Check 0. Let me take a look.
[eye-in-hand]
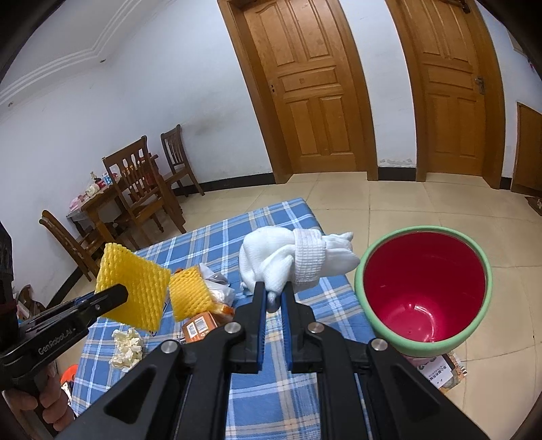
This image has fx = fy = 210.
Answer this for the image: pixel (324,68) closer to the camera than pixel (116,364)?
No
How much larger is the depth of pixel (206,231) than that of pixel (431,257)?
Approximately 16.0 centimeters
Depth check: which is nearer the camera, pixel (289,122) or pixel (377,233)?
Pixel (377,233)
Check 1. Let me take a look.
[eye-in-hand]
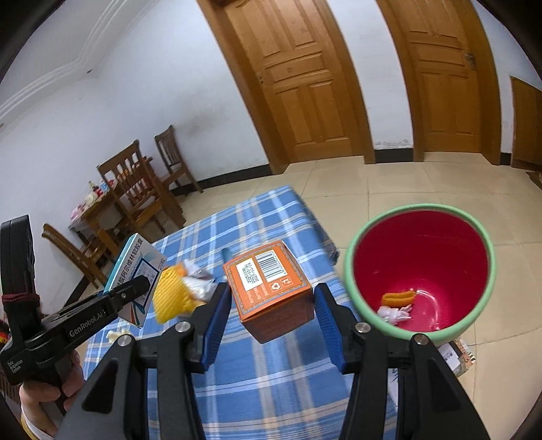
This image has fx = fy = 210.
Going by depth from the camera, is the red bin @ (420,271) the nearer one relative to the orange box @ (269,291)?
No
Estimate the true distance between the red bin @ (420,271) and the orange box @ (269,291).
Approximately 44.8 centimeters
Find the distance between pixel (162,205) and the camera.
Approximately 154.9 centimeters
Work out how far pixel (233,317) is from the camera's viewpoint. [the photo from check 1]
Approximately 25.4 centimeters
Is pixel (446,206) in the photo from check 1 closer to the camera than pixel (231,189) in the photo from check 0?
Yes
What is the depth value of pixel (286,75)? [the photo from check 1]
Approximately 143.0 centimeters
